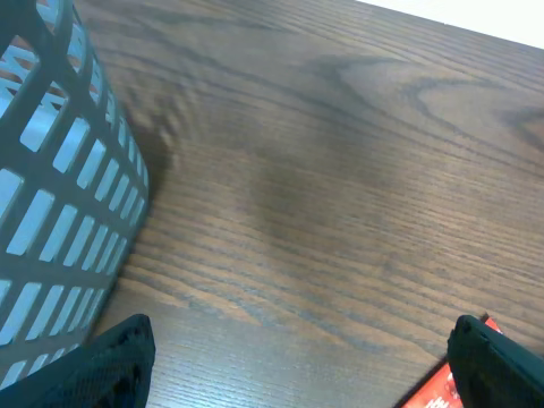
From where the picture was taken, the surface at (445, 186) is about 338 millimeters away.
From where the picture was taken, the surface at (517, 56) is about 384 millimeters away.
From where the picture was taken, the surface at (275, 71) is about 371 millimeters away.
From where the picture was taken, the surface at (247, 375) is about 289 millimeters away.
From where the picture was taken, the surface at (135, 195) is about 263 millimeters away.
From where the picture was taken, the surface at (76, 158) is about 170 millimeters away.
